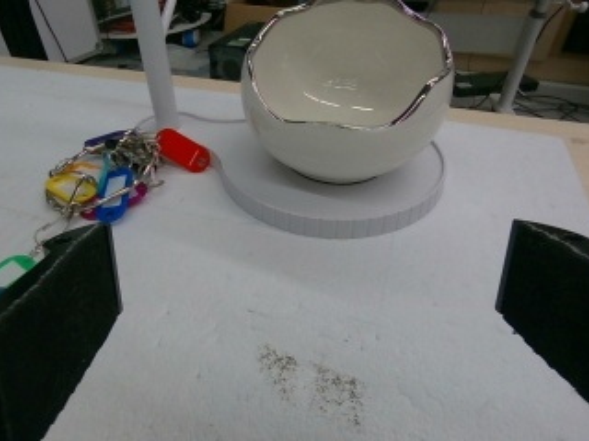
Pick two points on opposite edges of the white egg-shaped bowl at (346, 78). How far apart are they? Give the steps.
True size ≈ 12.3 cm
Edge pixels: (242, 91), (450, 91)
Apparent size = 450 - 242 = 208 px
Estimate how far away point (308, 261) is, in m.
0.237
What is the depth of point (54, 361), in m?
0.066
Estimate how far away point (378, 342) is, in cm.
19.4
